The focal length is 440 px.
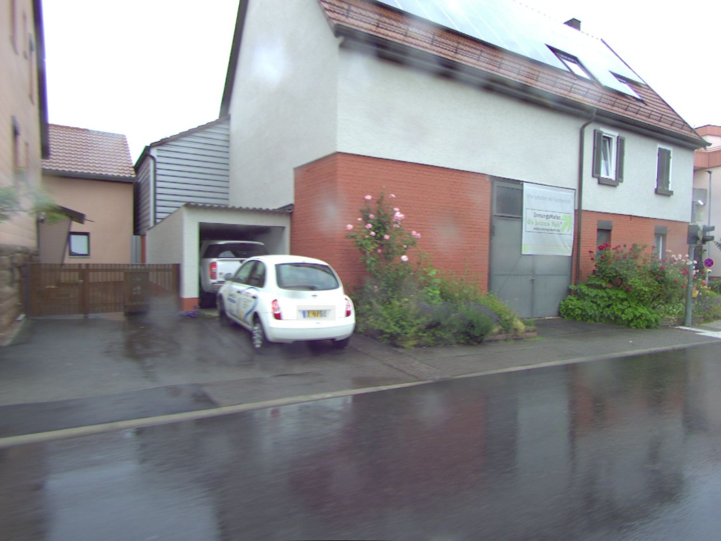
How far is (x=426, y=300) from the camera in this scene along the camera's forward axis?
9.02 meters

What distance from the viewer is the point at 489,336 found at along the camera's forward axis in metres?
9.24

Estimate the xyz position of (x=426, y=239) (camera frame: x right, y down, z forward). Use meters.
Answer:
(1.59, -0.74, 10.94)

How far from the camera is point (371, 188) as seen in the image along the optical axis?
10058 mm

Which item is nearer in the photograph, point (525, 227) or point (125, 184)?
point (525, 227)

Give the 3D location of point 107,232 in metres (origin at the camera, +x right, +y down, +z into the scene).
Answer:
(-10.09, -1.45, 17.30)

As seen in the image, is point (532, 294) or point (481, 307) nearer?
point (481, 307)

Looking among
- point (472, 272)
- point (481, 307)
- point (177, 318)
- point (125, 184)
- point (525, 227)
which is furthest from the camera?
point (125, 184)

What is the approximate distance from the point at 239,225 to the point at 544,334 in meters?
8.87

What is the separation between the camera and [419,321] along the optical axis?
8.29 m

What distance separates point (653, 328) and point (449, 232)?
6.23m

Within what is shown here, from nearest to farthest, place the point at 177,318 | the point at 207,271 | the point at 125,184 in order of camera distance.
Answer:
the point at 177,318, the point at 207,271, the point at 125,184

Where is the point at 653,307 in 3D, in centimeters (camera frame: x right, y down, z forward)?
(893, 108, 1392)

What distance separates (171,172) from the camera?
15212mm

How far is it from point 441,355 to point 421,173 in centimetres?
465

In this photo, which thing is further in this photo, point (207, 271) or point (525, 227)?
point (525, 227)

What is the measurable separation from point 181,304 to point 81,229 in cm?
968

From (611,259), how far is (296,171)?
964 centimetres

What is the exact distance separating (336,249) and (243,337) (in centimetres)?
319

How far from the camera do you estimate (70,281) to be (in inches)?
364

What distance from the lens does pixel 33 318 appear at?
863 cm

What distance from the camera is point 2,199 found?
546cm

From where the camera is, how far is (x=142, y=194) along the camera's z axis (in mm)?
17864
